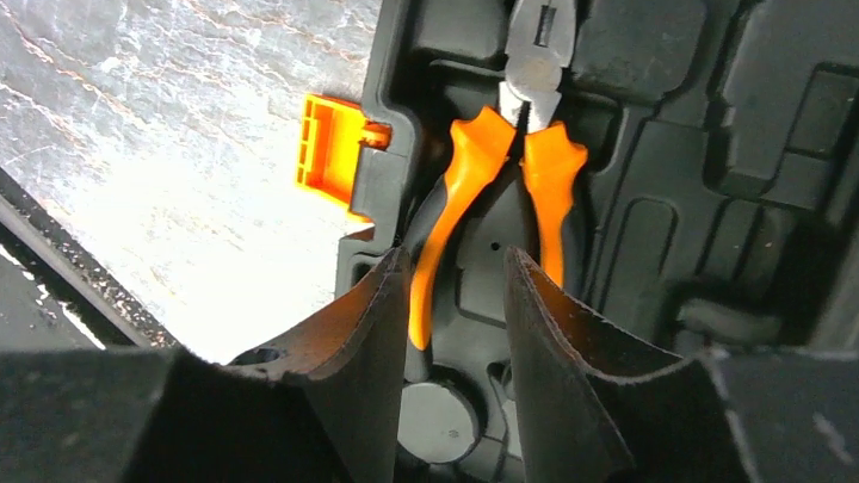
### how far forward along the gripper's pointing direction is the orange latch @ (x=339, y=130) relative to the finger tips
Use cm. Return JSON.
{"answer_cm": 6.2}

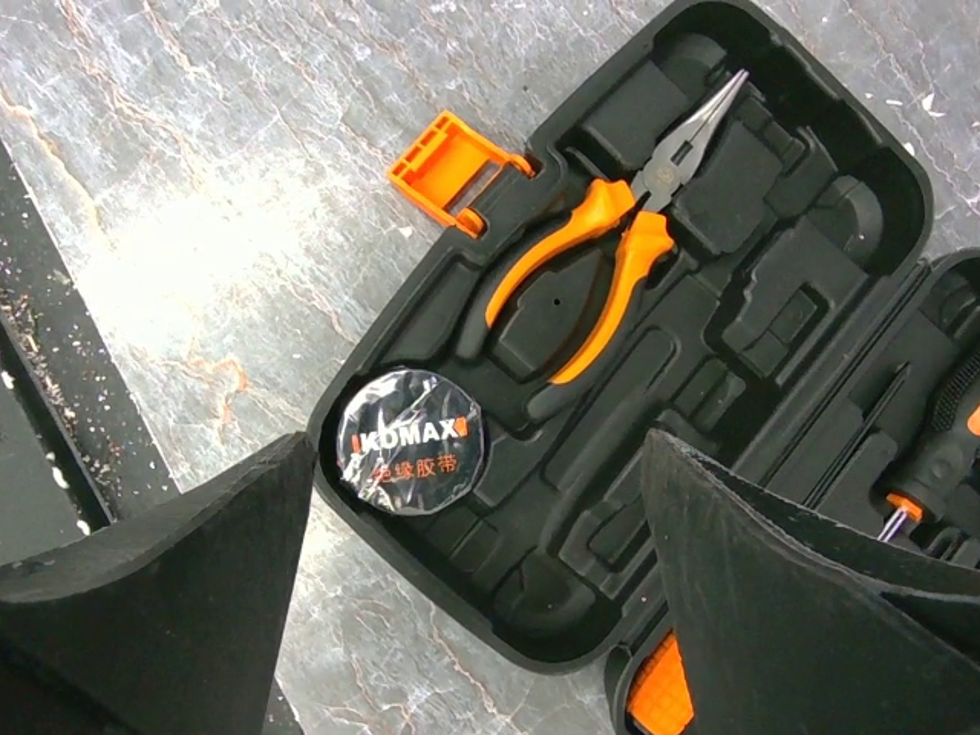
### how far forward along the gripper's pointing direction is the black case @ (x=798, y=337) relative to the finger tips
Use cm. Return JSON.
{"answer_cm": 9.9}

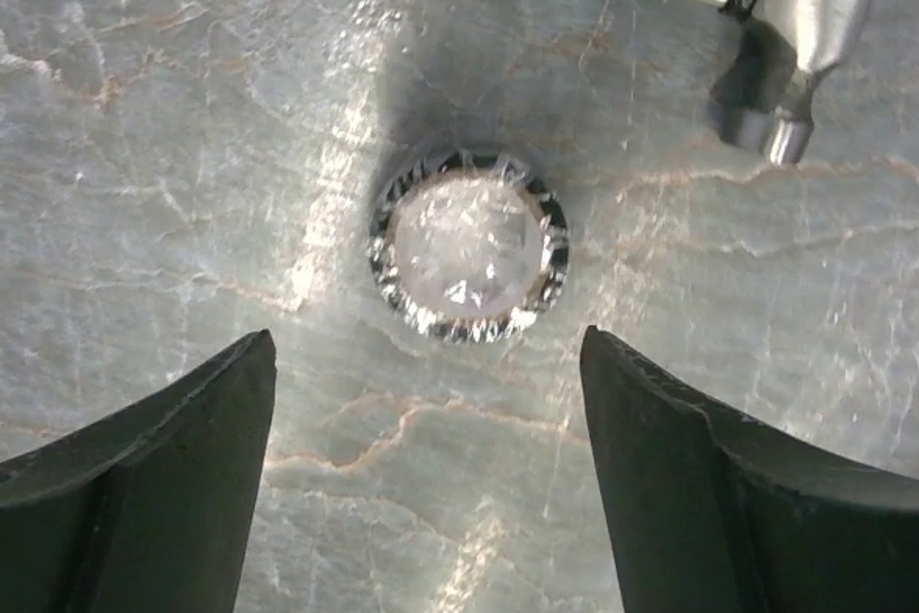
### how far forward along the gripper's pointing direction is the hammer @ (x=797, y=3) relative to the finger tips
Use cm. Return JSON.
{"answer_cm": 5.9}

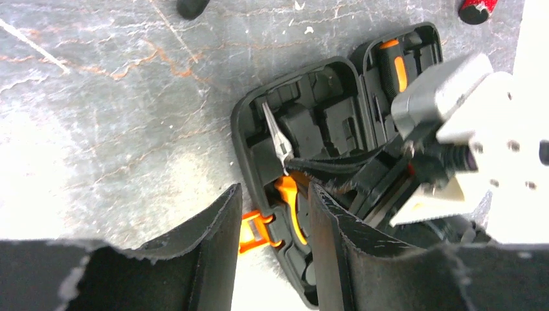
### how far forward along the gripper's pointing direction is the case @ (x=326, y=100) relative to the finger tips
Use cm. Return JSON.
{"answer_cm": 15.4}

